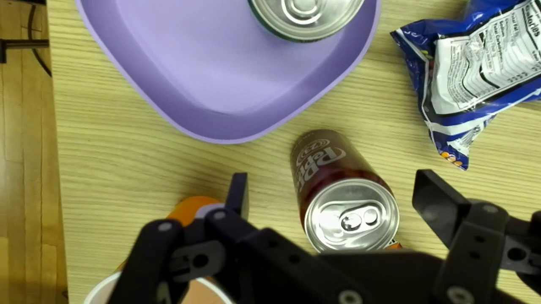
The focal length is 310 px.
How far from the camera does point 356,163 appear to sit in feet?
0.58

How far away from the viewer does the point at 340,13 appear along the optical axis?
5.36 inches

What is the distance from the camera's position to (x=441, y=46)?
7.70 inches

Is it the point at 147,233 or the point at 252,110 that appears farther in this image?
the point at 252,110

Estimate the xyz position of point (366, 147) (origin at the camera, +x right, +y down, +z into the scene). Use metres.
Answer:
(0.081, -0.004, 0.269)

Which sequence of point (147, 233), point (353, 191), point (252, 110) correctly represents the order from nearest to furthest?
1. point (147, 233)
2. point (353, 191)
3. point (252, 110)

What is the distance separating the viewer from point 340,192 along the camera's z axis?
0.16 meters

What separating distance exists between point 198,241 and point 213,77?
0.16 m

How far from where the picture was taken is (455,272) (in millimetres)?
78

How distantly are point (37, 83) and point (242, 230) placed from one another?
1163 mm

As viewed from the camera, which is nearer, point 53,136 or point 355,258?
point 355,258

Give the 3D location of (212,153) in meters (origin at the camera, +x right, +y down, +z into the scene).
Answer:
(-0.052, 0.001, 0.270)

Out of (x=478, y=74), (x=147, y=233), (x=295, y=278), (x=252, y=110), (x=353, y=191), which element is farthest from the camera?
(x=252, y=110)

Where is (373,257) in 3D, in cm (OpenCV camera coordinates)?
(3.1, 3.3, 9.6)

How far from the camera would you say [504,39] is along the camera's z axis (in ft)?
0.65

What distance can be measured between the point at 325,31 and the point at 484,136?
207 millimetres

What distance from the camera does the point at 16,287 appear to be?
1.23 metres

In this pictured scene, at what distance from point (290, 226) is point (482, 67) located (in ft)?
0.64

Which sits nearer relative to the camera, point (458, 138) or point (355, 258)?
point (355, 258)

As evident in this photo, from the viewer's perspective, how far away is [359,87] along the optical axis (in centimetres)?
25.3

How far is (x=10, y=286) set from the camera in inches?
48.34

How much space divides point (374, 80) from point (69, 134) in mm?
259

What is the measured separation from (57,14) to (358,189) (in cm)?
25.1
